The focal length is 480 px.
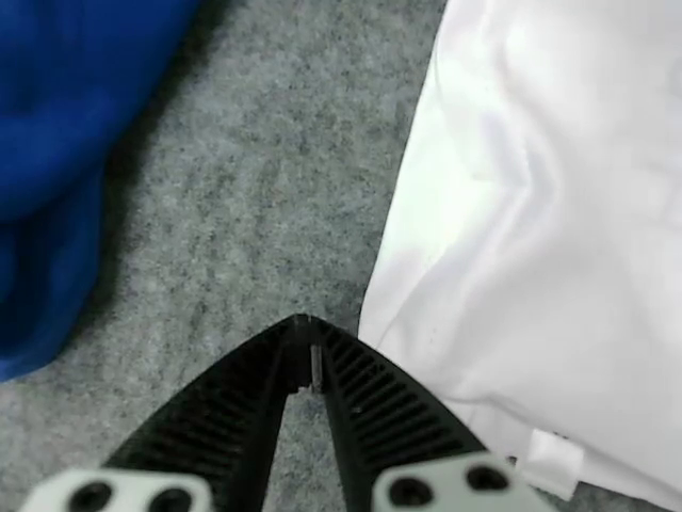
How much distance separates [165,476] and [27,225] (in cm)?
7.6

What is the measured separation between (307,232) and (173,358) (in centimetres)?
5.5

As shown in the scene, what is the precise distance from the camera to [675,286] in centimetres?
13.3

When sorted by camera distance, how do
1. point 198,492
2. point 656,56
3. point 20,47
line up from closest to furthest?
point 198,492 → point 20,47 → point 656,56

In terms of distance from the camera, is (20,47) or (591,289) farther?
(591,289)

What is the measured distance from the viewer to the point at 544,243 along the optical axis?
0.435 ft

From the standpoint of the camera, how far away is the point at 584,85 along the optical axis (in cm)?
13.2

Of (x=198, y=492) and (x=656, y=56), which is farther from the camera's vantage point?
(x=656, y=56)

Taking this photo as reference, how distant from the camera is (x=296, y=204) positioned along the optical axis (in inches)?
5.45

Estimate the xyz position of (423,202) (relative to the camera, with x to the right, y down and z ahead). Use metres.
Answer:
(0.027, -0.013, 0.137)

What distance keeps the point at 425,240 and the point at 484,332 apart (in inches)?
1.17

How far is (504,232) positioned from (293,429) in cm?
8.3

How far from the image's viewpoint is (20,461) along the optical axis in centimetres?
14.9

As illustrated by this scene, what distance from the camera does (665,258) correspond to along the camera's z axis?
0.435ft

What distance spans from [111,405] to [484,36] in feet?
0.496

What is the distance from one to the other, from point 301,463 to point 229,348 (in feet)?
0.132

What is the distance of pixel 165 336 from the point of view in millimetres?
144

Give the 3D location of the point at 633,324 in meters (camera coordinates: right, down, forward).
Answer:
(0.085, 0.021, 0.135)

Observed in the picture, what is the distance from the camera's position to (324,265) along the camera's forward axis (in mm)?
140

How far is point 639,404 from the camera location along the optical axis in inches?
5.36

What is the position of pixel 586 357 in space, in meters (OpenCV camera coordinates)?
(0.072, 0.030, 0.136)

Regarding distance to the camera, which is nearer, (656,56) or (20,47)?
(20,47)

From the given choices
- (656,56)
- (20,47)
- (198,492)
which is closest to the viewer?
(198,492)
